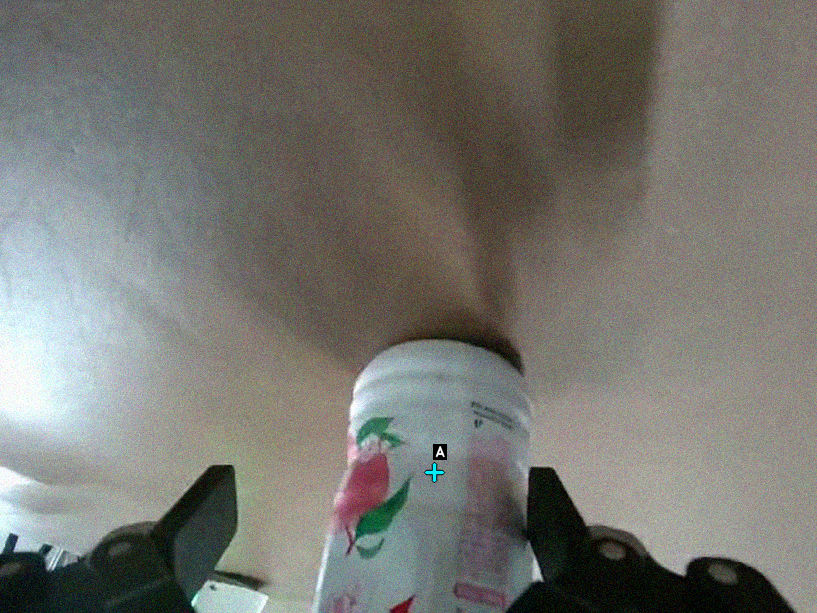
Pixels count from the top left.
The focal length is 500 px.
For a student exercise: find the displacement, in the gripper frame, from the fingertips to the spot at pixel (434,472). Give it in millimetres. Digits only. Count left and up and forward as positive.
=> -15, +11, -22
